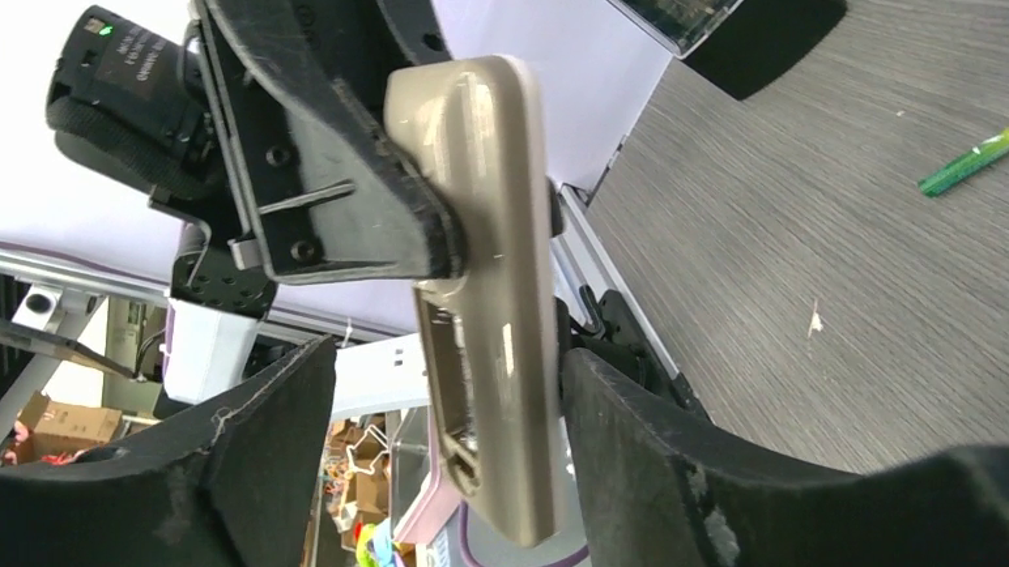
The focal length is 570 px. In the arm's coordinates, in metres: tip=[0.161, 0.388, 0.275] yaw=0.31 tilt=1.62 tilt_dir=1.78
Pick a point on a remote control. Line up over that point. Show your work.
Remote control: at (489, 173)
Spot straight below the gripper: (446, 355)
Error right in the picture ≈ 0.051 m
Error up in the picture ≈ 0.007 m
Picture right, in the arm's axes = (cos(yaw), sin(yaw)) = (cos(0.31), sin(0.31)) = (0.952, 0.305)
Picture up, in the arm's axes = (-sin(yaw), cos(yaw)) = (-0.305, 0.952)
Move = error right × picture right + error up × picture up = 0.051 × (0.952, 0.305) + 0.007 × (-0.305, 0.952) = (0.046, 0.022) m
Target = tip + move = (0.161, 0.388) + (0.046, 0.022) = (0.207, 0.410) m
Length of the move = √(0.046² + 0.022²) = 0.051 m
Lined up before moving (within 0.02 m)? 0.051 ≥ 0.02, so no
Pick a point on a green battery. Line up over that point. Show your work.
Green battery: at (966, 163)
Spot straight below the gripper: (446, 355)
Error right in the picture ≈ 0.073 m
Error up in the picture ≈ 0.146 m
Picture right, in the arm's axes = (cos(yaw), sin(yaw)) = (cos(0.31), sin(0.31)) = (0.952, 0.305)
Picture up, in the arm's axes = (-sin(yaw), cos(yaw)) = (-0.305, 0.952)
Move = error right × picture right + error up × picture up = 0.073 × (0.952, 0.305) + 0.146 × (-0.305, 0.952) = (0.025, 0.161) m
Target = tip + move = (0.161, 0.388) + (0.025, 0.161) = (0.186, 0.549) m
Length of the move = √(0.025² + 0.161²) = 0.163 m
Lined up before moving (within 0.02 m)? 0.163 ≥ 0.02, so no
